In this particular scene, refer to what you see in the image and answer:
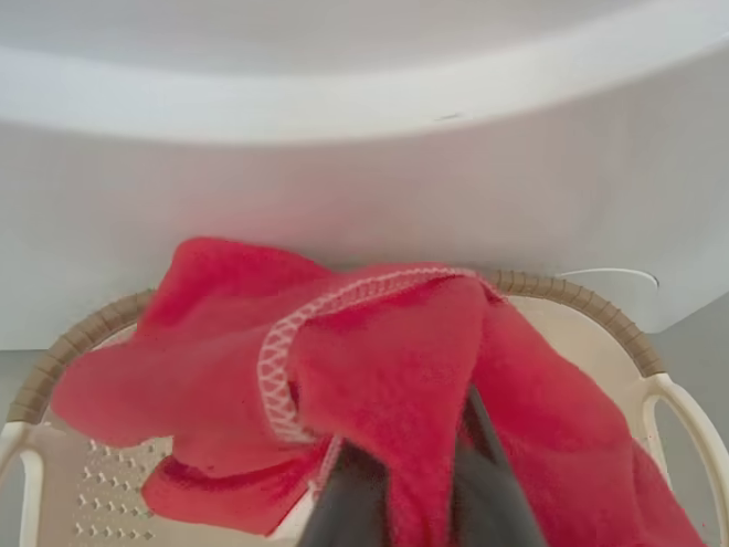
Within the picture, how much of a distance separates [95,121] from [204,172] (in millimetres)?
36

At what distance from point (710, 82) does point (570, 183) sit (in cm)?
6.0

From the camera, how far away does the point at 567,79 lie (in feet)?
0.54

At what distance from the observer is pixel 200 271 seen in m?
0.21

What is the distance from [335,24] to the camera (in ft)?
0.52

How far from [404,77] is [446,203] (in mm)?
58

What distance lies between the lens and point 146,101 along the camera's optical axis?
17.6 cm

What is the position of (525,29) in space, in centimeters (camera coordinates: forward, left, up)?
(15.9, -4.8, 7.3)

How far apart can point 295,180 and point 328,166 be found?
14mm

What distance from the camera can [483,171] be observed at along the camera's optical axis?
19.8 centimetres

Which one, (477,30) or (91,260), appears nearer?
(477,30)

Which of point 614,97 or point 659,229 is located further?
point 659,229

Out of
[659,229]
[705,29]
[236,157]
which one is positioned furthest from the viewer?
[659,229]

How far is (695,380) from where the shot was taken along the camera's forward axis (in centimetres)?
42.3

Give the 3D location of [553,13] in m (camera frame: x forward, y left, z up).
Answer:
(0.154, -0.055, 0.076)

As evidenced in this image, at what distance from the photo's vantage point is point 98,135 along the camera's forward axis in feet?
0.57

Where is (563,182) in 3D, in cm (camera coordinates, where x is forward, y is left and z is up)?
(20.6, -7.8, 3.5)

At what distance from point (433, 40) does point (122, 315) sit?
17.3 centimetres

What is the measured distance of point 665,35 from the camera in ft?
0.50

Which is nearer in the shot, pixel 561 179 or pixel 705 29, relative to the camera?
pixel 705 29

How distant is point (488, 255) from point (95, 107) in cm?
17.1

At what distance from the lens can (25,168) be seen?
18.2cm

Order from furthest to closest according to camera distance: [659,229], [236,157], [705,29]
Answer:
[659,229], [236,157], [705,29]
